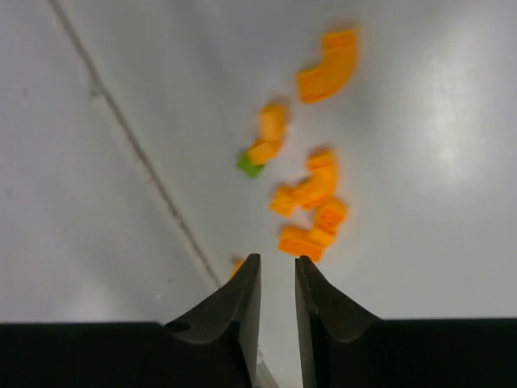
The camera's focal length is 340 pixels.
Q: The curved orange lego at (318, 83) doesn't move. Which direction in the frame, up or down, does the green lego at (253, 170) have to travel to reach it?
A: up
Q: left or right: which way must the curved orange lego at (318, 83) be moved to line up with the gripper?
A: left
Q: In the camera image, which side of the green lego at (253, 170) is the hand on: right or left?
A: right
